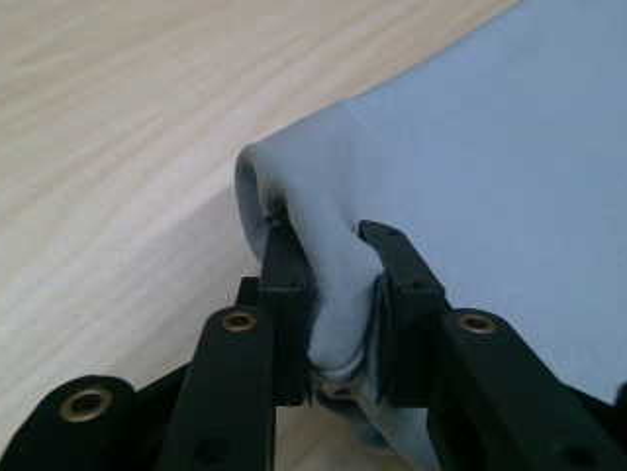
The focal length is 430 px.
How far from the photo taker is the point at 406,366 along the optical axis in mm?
79

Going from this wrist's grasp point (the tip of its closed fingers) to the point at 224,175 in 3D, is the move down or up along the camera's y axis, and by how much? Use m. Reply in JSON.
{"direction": "up", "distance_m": 0.030}

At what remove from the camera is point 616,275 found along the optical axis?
16.9 centimetres

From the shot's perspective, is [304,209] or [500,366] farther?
[304,209]

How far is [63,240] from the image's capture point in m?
0.14

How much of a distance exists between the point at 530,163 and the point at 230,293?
13.9 cm

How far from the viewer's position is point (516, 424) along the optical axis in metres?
0.05

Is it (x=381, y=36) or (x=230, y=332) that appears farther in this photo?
(x=381, y=36)

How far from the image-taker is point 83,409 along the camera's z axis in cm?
5.9

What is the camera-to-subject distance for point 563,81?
0.692 feet

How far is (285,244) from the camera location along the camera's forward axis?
3.76 inches

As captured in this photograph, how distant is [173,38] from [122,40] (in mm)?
22

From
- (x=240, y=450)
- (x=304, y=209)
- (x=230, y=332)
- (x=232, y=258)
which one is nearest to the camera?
(x=240, y=450)

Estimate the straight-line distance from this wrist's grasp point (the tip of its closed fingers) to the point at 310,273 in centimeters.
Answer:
2.6

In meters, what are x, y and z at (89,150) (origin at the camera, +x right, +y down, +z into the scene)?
(-0.084, -0.032, 0.155)

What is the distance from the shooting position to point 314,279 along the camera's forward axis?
0.09 m

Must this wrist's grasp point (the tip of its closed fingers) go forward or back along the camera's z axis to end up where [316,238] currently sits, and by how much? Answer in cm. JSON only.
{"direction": "back", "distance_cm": 2.4}

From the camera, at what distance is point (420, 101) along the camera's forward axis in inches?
7.36

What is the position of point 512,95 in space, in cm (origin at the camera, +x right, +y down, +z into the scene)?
(9.2, -6.5, 20.1)

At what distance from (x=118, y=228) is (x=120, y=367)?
4.7 centimetres

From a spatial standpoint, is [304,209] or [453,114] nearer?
[304,209]

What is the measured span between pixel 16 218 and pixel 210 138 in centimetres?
7.3

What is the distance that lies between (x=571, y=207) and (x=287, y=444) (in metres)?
0.15

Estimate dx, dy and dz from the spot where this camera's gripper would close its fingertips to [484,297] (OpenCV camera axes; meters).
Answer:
(0.053, 0.013, 0.033)

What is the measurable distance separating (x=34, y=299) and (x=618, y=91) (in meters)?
0.27

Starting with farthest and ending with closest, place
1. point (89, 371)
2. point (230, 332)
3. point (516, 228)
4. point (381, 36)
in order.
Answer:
point (381, 36)
point (516, 228)
point (89, 371)
point (230, 332)

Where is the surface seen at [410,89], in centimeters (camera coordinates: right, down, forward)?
(4.2, -6.4, 18.7)
